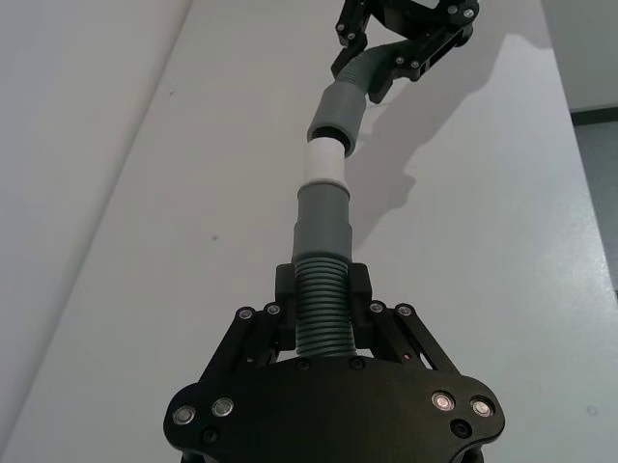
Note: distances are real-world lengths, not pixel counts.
As the crow flies, pixel (509, 317) to pixel (154, 223) is 29.7 centimetres.
As the crow flies, pixel (396, 272) to pixel (90, 339) is 24.2 centimetres.
As the crow flies, pixel (319, 279) to pixel (457, 435) is 7.6 centimetres.
Relative to the camera, pixel (221, 428) sits at a depth of 8.9 centimetres.
The z-distance from the camera to pixel (509, 317) is 23.8 centimetres.
The distance between the lens and pixel (457, 435) is 8.8 centimetres.
The additional distance from the camera to pixel (154, 223), beyond pixel (396, 272), is 7.9 centimetres.
